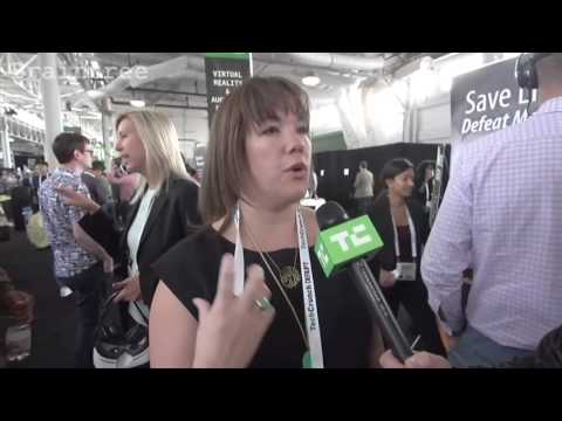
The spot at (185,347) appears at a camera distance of 0.66 m.
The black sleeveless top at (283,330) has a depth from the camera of 0.72 m.
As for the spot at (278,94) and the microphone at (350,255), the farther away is the spot at (278,94).
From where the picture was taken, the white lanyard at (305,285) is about 0.70 m away.
